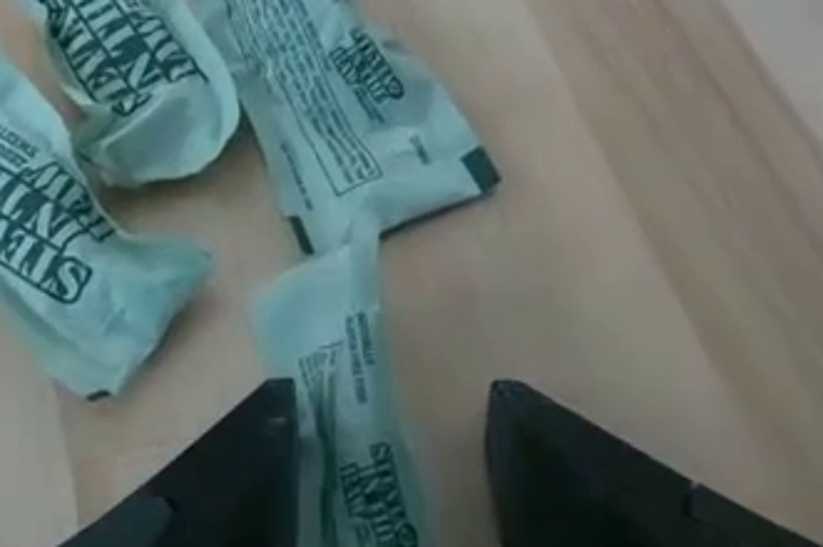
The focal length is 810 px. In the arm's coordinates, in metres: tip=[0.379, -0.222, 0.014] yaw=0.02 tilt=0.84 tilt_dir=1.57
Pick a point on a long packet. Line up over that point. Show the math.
Long packet: pixel (354, 443)
Spot straight below the gripper: (397, 417)
Offset right in the picture ~ -0.006 m
Offset up in the picture ~ -0.005 m
Picture right, in the arm's axes = (cos(yaw), sin(yaw)) = (cos(0.02), sin(0.02)) = (1.000, 0.020)
Picture up, in the arm's axes = (-sin(yaw), cos(yaw)) = (-0.020, 1.000)
Move = offset right * picture right + offset up * picture up = -0.006 * (1.000, 0.020) + (-0.005) * (-0.020, 1.000) = (-0.006, -0.005) m
Goal = tip + move = (0.379, -0.222) + (-0.006, -0.005) = (0.373, -0.227) m
Distance to move = sqrt((-0.006)**2 + (-0.005)**2) = 0.008 m
Lined up to begin with (within 0.02 m)? 0.008 < 0.02, so yes
